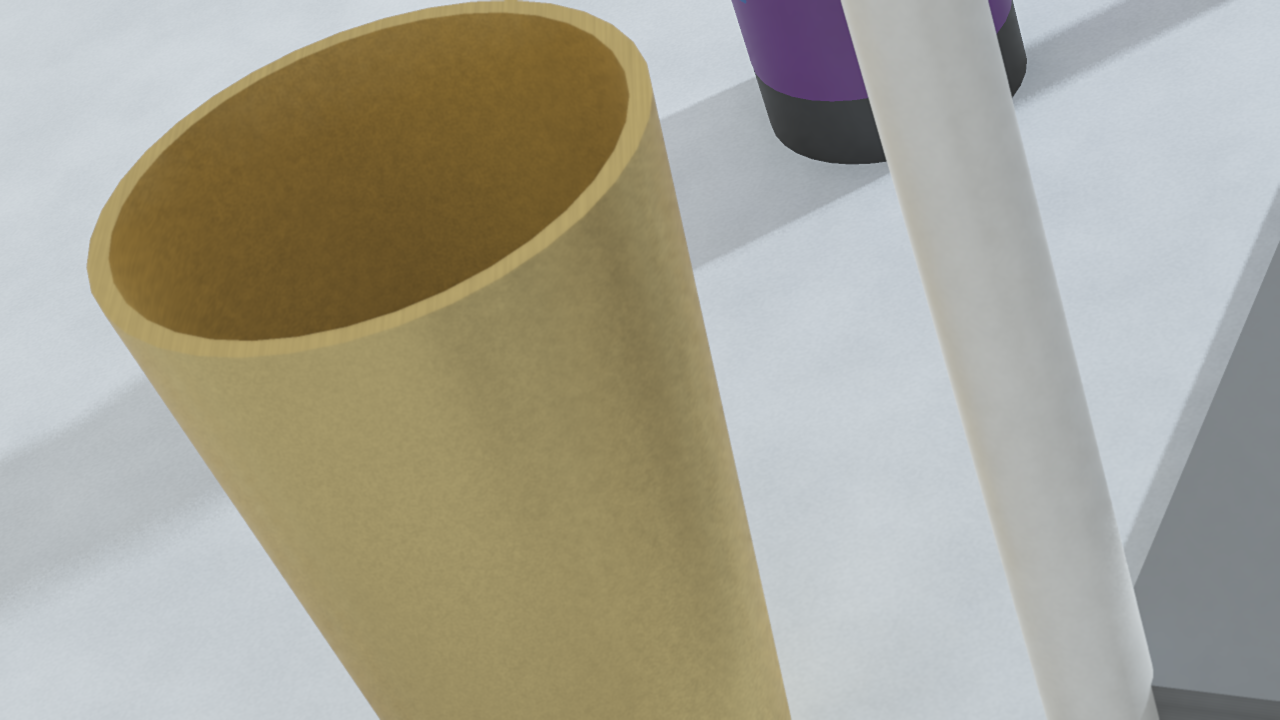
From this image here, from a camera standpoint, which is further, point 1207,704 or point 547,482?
point 1207,704

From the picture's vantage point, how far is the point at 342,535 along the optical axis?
323 mm

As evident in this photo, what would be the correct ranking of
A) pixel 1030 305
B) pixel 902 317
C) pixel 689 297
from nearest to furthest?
1. pixel 1030 305
2. pixel 689 297
3. pixel 902 317

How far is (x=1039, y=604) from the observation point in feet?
1.126

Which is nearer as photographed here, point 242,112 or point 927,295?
point 927,295

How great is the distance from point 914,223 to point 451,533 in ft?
0.224

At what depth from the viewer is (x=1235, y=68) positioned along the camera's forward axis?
0.492 meters

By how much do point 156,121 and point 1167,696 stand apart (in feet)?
1.065

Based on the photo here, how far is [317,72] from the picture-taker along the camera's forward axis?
0.358 metres

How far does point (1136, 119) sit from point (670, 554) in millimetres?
188

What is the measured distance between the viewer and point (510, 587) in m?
0.328

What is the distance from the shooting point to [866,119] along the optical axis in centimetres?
49.7

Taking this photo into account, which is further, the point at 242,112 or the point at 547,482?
the point at 242,112

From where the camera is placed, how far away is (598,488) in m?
0.325

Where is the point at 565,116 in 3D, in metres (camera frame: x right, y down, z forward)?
(-0.010, -0.033, 0.355)

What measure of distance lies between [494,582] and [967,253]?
73 mm

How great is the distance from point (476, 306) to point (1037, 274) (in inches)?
2.68

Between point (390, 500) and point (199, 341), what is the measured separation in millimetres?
30

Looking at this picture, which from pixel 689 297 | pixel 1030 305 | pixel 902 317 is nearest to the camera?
pixel 1030 305

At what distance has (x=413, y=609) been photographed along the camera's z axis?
0.331 metres

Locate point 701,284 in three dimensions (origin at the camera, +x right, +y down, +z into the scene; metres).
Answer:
(0.012, -0.014, 0.488)

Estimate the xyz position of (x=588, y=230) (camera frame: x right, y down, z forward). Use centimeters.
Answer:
(-0.6, -1.5, 30.6)

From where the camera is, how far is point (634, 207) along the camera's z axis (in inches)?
12.37
